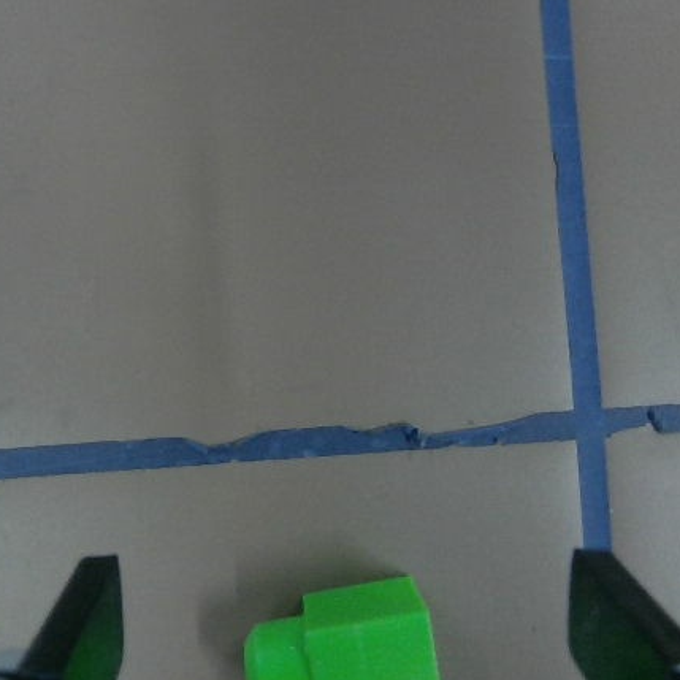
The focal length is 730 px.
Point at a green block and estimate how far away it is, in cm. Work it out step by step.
Pixel: (363, 633)
Opposite edges: (252, 630), (431, 630)
Span in pixels = 431 - 252 = 179 px
Physical span ≈ 5.7 cm
Distance = focal length · physical span / span in pixels = 730 · 5.7 / 179 = 23.2 cm
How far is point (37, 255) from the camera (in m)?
0.249
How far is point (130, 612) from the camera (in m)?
0.248
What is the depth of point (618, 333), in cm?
25.2
